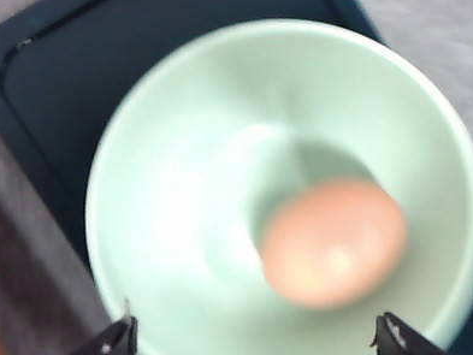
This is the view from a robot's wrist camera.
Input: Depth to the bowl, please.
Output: Roughly 23.4 centimetres.
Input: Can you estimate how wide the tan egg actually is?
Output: Roughly 6.4 centimetres.
